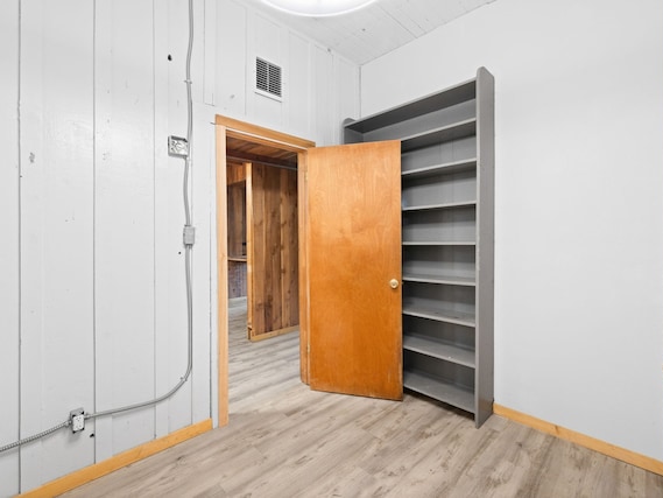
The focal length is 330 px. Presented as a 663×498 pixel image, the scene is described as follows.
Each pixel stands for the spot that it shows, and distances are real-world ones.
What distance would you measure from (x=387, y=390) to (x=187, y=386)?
57.1 inches

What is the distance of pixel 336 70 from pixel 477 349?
8.29 feet

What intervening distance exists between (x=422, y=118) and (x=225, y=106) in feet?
5.18

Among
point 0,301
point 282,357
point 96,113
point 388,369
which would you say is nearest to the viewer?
point 0,301

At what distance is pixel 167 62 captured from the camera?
1.91 m

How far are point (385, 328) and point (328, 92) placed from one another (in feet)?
6.68

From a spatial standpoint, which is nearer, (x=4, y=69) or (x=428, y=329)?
(x=4, y=69)

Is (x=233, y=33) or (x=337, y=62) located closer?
(x=233, y=33)

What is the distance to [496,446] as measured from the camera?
2034 millimetres

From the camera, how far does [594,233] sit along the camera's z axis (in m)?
2.00

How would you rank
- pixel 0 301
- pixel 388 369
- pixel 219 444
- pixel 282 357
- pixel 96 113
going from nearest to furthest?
1. pixel 0 301
2. pixel 96 113
3. pixel 219 444
4. pixel 388 369
5. pixel 282 357

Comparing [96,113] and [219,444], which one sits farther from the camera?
[219,444]

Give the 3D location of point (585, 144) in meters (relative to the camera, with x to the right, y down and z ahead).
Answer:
(1.49, -0.62, 2.03)

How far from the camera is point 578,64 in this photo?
6.71 feet

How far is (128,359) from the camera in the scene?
5.85ft

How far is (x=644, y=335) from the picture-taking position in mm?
1861

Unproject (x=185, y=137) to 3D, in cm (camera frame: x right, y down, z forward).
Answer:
(-89, -68, 199)

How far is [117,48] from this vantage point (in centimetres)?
173

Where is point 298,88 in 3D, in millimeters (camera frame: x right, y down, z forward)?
(-265, -1286, 2653)

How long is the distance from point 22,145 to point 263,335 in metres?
3.19

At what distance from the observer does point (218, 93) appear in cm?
215

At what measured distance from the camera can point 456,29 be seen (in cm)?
254

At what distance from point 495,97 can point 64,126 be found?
2.61 metres
